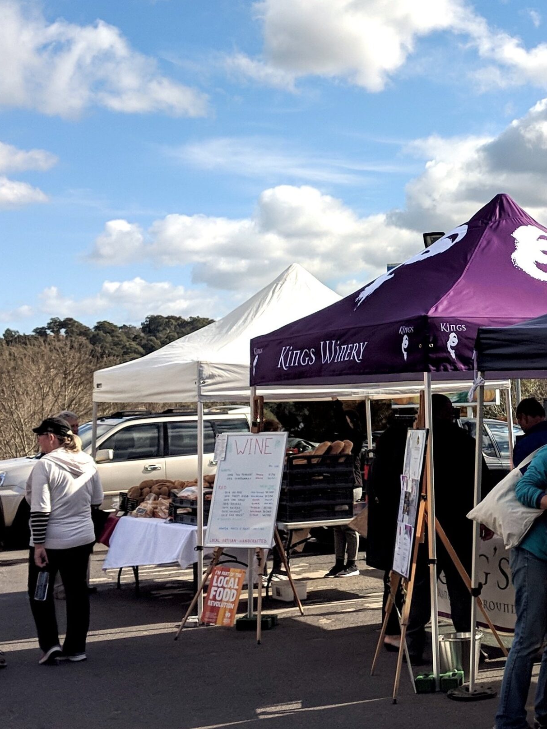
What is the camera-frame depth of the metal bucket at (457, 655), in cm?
672.3
